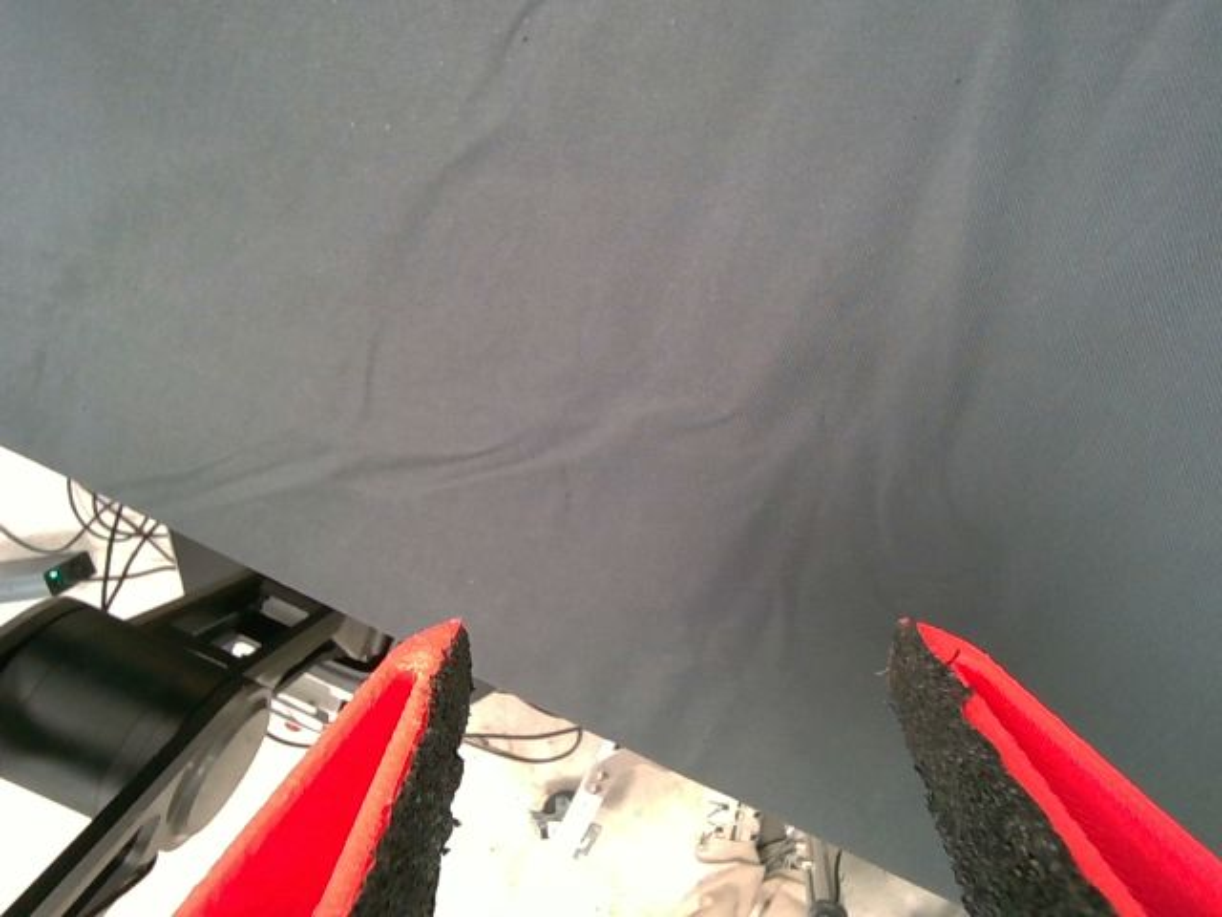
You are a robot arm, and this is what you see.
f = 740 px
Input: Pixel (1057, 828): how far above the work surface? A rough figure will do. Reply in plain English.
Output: Its height is 0.19 m.
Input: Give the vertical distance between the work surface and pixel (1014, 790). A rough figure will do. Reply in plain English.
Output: Its height is 0.18 m.
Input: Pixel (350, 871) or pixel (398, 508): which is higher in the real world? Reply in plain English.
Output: It's pixel (350, 871).
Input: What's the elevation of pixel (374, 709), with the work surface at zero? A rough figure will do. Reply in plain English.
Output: Its height is 0.18 m.
